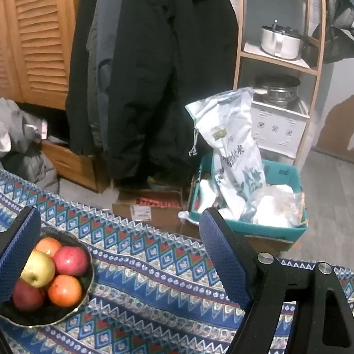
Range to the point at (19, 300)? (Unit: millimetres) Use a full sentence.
The camera's distance to the point at (19, 300) comes out to 306 millimeters.
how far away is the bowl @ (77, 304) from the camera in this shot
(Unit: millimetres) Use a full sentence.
The camera's distance to the bowl @ (77, 304) comes out to 345 millimeters.
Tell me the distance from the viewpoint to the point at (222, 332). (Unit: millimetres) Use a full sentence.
The camera is separated from the point at (222, 332) by 376 millimeters.
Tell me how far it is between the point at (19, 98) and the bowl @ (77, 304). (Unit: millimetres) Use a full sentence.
The vector from the point at (19, 98) to the bowl @ (77, 304) has a length of 956 millimeters.
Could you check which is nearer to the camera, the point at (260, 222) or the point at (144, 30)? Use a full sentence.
Looking at the point at (260, 222) and the point at (144, 30), the camera sits closer to the point at (144, 30).
